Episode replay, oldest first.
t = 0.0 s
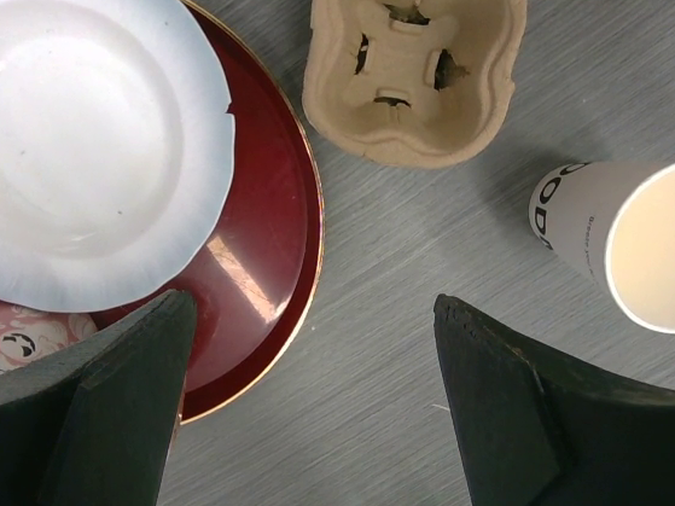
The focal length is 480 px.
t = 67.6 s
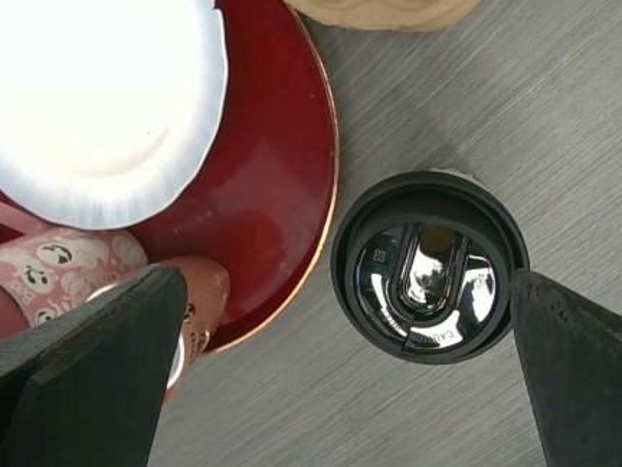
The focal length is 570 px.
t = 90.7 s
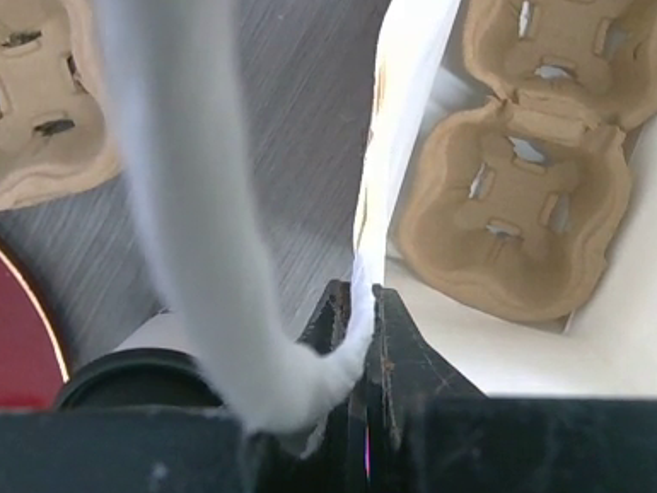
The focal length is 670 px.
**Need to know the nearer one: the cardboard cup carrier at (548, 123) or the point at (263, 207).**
cardboard cup carrier at (548, 123)

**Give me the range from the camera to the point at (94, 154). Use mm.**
308

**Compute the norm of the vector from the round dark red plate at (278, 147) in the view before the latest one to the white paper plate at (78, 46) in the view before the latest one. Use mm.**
148

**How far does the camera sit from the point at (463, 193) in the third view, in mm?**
357

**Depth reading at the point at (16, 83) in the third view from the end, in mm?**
272

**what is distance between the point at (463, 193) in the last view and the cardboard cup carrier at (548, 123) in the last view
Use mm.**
67

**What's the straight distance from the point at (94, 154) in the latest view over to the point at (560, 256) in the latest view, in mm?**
230

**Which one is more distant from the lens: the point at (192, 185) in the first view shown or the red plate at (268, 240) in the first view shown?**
red plate at (268, 240) in the first view shown

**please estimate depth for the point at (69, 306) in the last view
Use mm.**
393

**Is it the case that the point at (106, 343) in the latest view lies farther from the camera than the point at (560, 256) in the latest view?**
yep

